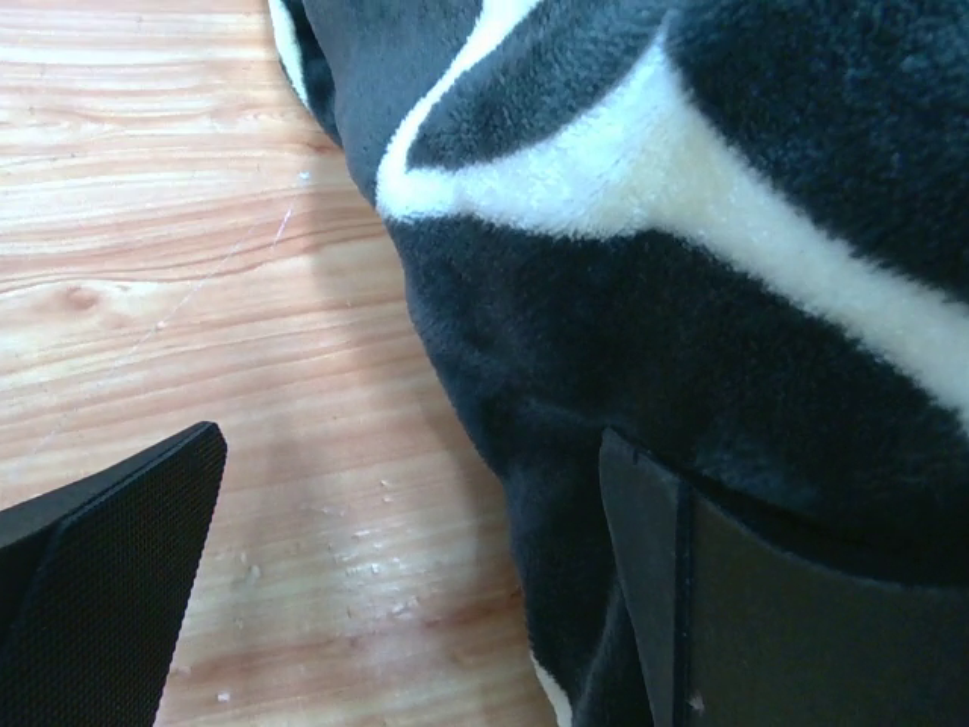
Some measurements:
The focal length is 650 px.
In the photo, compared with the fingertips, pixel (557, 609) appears lower.
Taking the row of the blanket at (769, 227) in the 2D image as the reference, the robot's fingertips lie below it.
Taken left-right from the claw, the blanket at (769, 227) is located 0.045 metres to the right.
